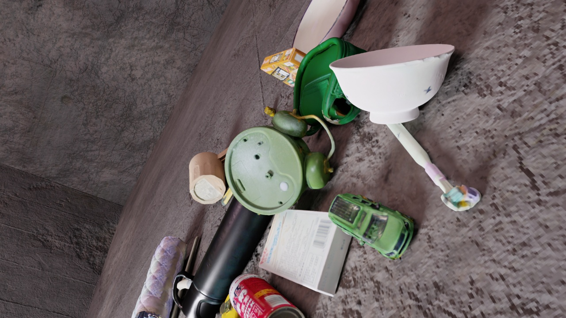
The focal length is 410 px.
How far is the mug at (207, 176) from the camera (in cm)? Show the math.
Edge pixels: (207, 151), (207, 204)
Actual size ≈ 12.1 cm
Size in the image = 204 − 151 = 53 px
Depth = focal length × actual size / size in the image = 410 × 12.1 / 53 = 93.6 cm
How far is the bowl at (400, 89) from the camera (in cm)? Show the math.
Edge pixels: (330, 68), (454, 50)
Actual size ≈ 12.7 cm
Size in the image = √((454 − 330)² + (68 − 50)²) = 125 px
Depth = focal length × actual size / size in the image = 410 × 12.7 / 125 = 41.7 cm
